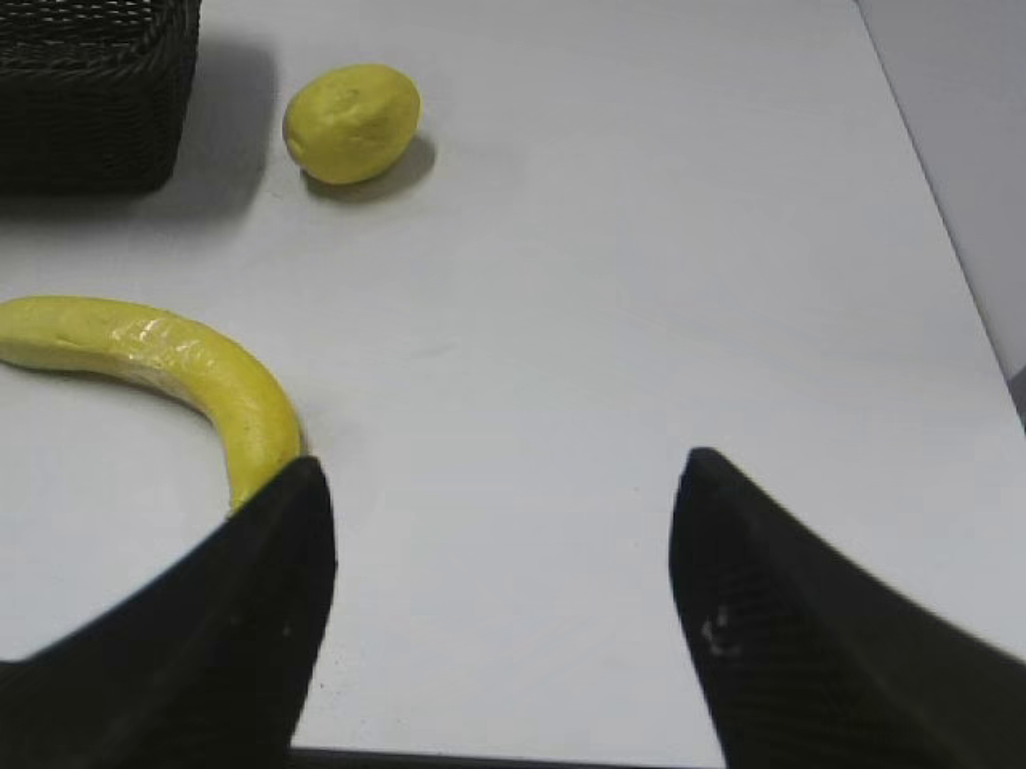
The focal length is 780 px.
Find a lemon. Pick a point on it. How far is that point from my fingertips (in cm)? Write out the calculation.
Where the fingertips would meet: at (509, 520), depth ≈ 12.1 cm
Lemon: at (353, 120), depth ≈ 46.9 cm
Ahead = object depth - fingertip depth = 46.9 - 12.1 = 34.8 cm
Right of the fingertips ≈ -9.6 cm
Down from the fingertips ≈ -16.5 cm
Straight-line distance = sqrt(ahead^2 + right^2 + down^2) = sqrt(34.8^2 + (-9.6)^2 + (-16.5)^2) = 39.7 cm
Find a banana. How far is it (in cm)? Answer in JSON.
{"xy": [175, 377], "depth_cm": 37.0}
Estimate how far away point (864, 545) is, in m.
0.368
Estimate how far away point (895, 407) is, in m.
0.418
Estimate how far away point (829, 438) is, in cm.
40.4
